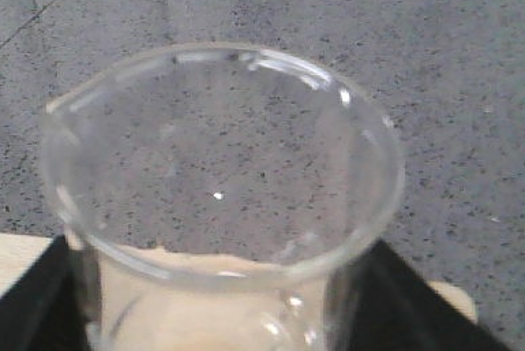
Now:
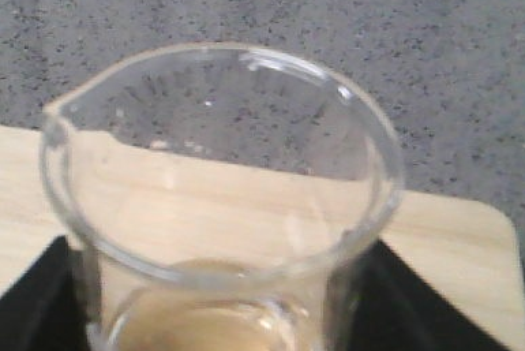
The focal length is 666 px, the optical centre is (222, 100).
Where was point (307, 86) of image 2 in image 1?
moved
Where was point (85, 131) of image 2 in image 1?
moved
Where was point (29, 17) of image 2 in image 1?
hidden
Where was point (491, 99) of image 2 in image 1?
[463, 173]
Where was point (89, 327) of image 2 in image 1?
on the gripper
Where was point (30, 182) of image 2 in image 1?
hidden
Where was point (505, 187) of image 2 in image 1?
[474, 260]
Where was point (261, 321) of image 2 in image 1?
moved
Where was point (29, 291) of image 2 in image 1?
on the gripper
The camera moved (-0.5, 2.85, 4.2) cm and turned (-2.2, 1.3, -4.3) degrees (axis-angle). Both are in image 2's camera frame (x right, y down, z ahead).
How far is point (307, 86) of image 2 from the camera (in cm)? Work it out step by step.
In image 1: it moved, so can't triangulate
Depth by eye ~ 11.3 cm
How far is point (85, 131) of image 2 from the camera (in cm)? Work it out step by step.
In image 1: it moved, so can't triangulate
Depth by eye ~ 10.4 cm
